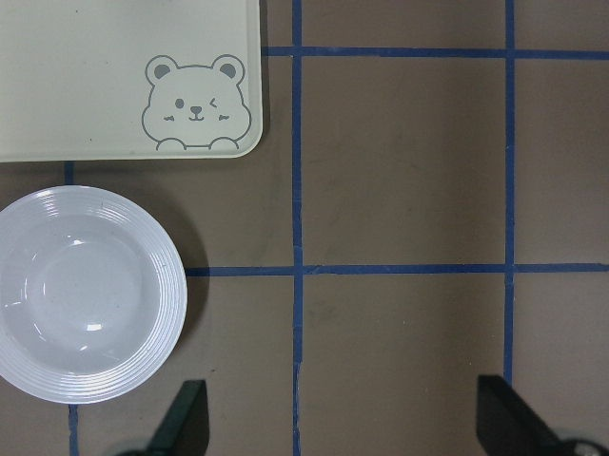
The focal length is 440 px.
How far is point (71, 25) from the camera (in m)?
0.464
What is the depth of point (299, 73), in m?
0.478
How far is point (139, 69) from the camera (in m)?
0.469
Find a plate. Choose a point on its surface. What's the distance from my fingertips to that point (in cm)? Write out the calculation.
Where the fingertips would meet: at (339, 387), depth ≈ 16.0 cm
Plate: at (93, 280), depth ≈ 47.1 cm
Forward = object depth - fingertip depth = 47.1 - 16.0 = 31.1 cm
Right of the fingertips ≈ -23.8 cm
Down from the fingertips ≈ -0.1 cm
Straight-line distance = √(forward² + right² + down²) = √(31.1² + (-23.8)² + (-0.1)²) = 39.2 cm
